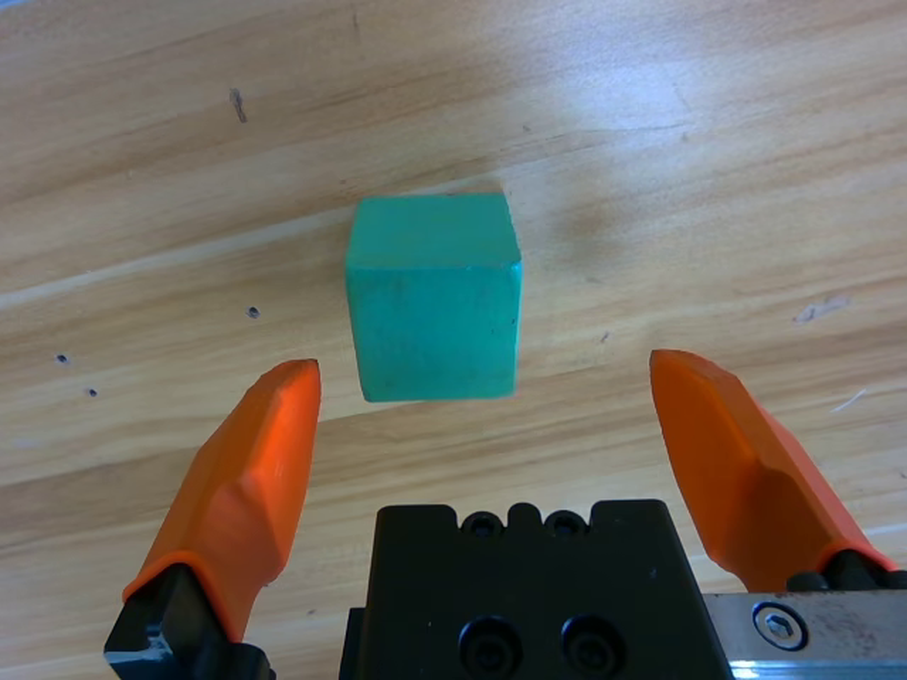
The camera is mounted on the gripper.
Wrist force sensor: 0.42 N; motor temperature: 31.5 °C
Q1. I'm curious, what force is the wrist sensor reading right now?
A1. 0.42 N

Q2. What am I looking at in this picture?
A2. A teal-green block sits on a scuffed wooden surface, with a black gripper and its two open orange fingers in the foreground.

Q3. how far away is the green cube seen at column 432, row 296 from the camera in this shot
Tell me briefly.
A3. Around 12.7 centimeters.

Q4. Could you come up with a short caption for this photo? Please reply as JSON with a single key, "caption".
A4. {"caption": "A gripper with orange fingers reaches toward a green cube on a wooden surface"}

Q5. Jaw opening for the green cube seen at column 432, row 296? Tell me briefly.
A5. Close to 3.9 centimeters.

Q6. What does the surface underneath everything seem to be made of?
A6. It seems to be made of light-coloured wood with a visible grain.

